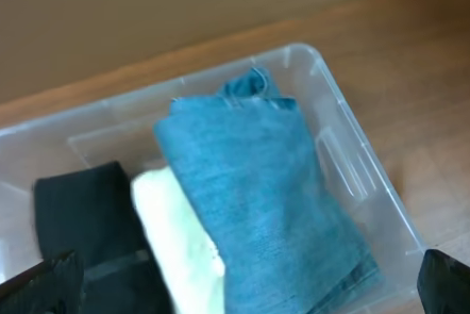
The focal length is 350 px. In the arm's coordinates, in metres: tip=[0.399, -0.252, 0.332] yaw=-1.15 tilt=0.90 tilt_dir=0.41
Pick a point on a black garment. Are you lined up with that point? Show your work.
Black garment: pixel (89, 240)
Where the gripper would land if lowered straight down: (246, 292)
Error right in the image ≈ -0.164 m
Error up in the image ≈ 0.052 m
Image right, in the arm's axes = (cos(yaw), sin(yaw)) = (cos(-1.15), sin(-1.15)) = (0.408, -0.913)
Image up, in the arm's axes = (-sin(yaw), cos(yaw)) = (0.913, 0.408)
Move = error right * image right + error up * image up = -0.164 * (0.408, -0.913) + 0.052 * (0.913, 0.408) = (-0.019, 0.171) m
Target = tip + move = (0.399, -0.252) + (-0.019, 0.171) = (0.380, -0.081) m
Distance to move = sqrt((-0.019)^2 + 0.171^2) = 0.172 m
Lined up (within 0.02 m)? 0.172 >= 0.02, so no
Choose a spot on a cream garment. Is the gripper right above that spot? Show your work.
Cream garment: pixel (181, 250)
Where the gripper would land if lowered straight down: (246, 292)
Error right in the image ≈ -0.067 m
Error up in the image ≈ 0.043 m
Image right, in the arm's axes = (cos(yaw), sin(yaw)) = (cos(-1.15), sin(-1.15)) = (0.408, -0.913)
Image up, in the arm's axes = (-sin(yaw), cos(yaw)) = (0.913, 0.408)
Move = error right * image right + error up * image up = -0.067 * (0.408, -0.913) + 0.043 * (0.913, 0.408) = (0.012, 0.079) m
Target = tip + move = (0.399, -0.252) + (0.012, 0.079) = (0.411, -0.173) m
Distance to move = sqrt(0.012^2 + 0.079^2) = 0.080 m
Lined up (within 0.02 m)? 0.080 >= 0.02, so no
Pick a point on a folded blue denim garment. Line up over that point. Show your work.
Folded blue denim garment: pixel (254, 208)
Where the gripper would land if lowered straight down: (246, 292)
Error right in the image ≈ 0.004 m
Error up in the image ≈ 0.064 m
Image right, in the arm's axes = (cos(yaw), sin(yaw)) = (cos(-1.15), sin(-1.15)) = (0.408, -0.913)
Image up, in the arm's axes = (-sin(yaw), cos(yaw)) = (0.913, 0.408)
Move = error right * image right + error up * image up = 0.004 * (0.408, -0.913) + 0.064 * (0.913, 0.408) = (0.060, 0.022) m
Target = tip + move = (0.399, -0.252) + (0.060, 0.022) = (0.459, -0.230) m
Distance to move = sqrt(0.060^2 + 0.022^2) = 0.064 m
Lined up to begin with (within 0.02 m)? 0.064 >= 0.02, so no
